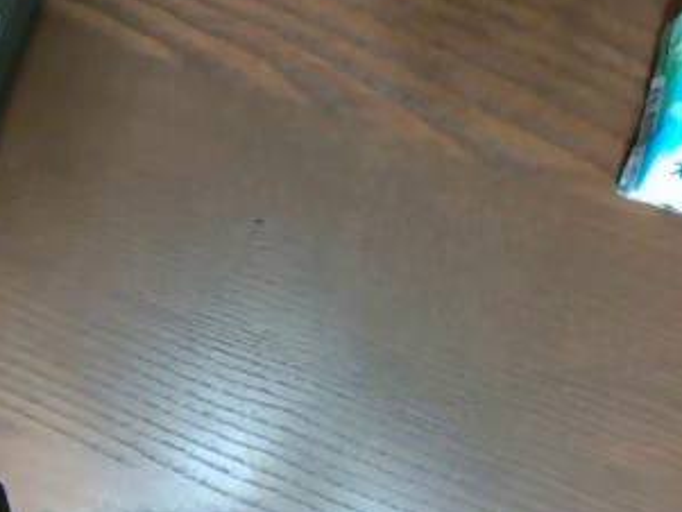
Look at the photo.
So how far away from us is the spot at pixel x=311, y=130 in this picture? Reply in plain English. Close to 32.3 centimeters.
In this photo, does the spot at pixel x=624, y=239 lie less than 20 centimeters from the point the shot was taken from? No.
Checking: how far is the spot at pixel x=642, y=304 from the spot at pixel x=624, y=239? Reply in plain English. It's about 3.0 centimeters.
For this image, determine the depth of the spot at pixel x=159, y=214. Reply in plain English. Roughly 33.0 centimeters from the viewpoint.
Can you estimate how far the spot at pixel x=311, y=130 is from the spot at pixel x=449, y=91? Reply in plain English. Roughly 6.2 centimeters in a straight line.
